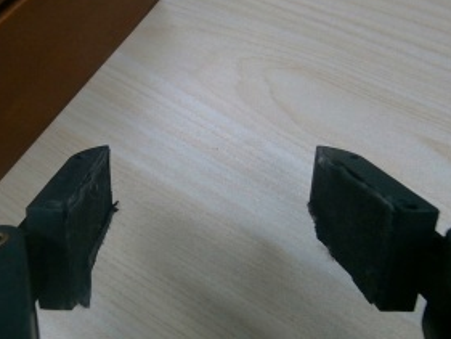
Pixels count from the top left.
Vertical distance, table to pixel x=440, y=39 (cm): 0
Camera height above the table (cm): 12
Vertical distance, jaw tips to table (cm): 2
